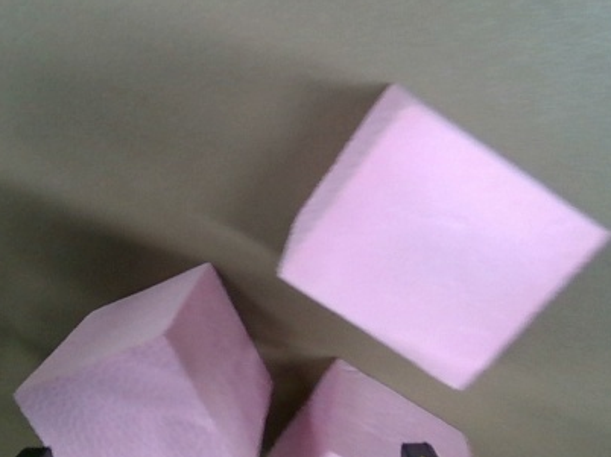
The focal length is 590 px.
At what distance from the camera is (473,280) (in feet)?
0.522

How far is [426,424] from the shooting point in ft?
0.750

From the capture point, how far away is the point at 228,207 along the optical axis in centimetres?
22.2

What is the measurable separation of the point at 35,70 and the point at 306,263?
132 millimetres

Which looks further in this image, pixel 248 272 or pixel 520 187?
pixel 248 272

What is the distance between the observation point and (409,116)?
0.148 metres

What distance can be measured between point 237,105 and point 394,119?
0.259 feet

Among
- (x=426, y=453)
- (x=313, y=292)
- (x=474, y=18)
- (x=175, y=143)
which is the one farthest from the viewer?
(x=175, y=143)

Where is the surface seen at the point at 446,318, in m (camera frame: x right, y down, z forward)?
(0.038, 0.025, 0.163)

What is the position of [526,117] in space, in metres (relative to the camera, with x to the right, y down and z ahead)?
(0.074, -0.037, 0.204)

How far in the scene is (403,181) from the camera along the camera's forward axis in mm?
153

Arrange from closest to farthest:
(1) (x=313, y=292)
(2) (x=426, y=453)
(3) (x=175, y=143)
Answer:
(2) (x=426, y=453), (1) (x=313, y=292), (3) (x=175, y=143)

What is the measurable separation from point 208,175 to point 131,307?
0.058 m

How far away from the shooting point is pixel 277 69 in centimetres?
20.6

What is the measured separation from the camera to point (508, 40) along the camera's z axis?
0.648 ft

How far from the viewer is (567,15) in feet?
0.636

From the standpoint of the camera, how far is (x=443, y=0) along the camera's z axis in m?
0.196

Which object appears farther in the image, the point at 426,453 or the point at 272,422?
the point at 272,422

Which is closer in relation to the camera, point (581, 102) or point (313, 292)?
point (313, 292)

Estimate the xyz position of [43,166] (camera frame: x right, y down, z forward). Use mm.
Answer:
(-103, -24, 224)

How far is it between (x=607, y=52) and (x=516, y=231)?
0.273ft

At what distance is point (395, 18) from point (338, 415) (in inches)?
5.30

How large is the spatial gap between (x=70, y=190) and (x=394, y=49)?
0.132m
